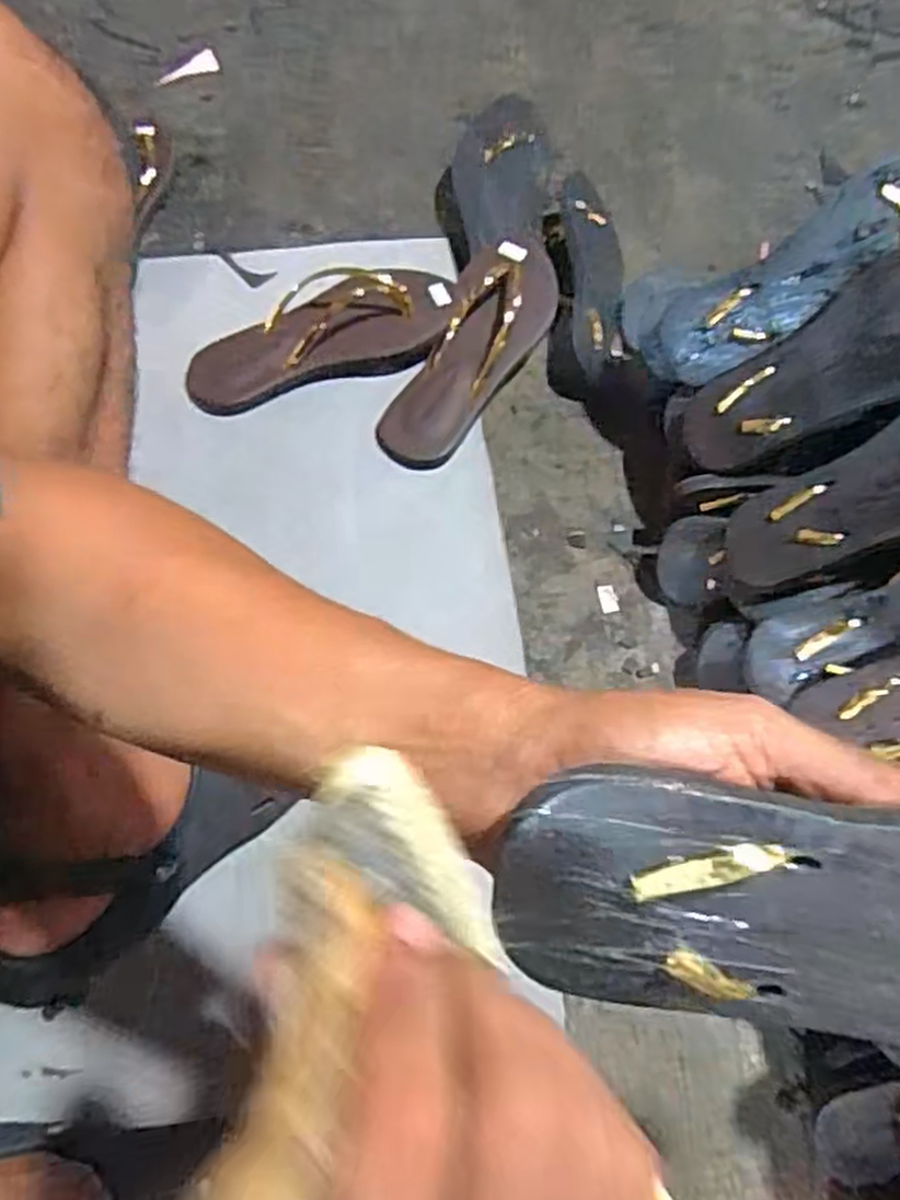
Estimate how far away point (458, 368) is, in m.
0.72
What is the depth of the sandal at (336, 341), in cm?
73.9
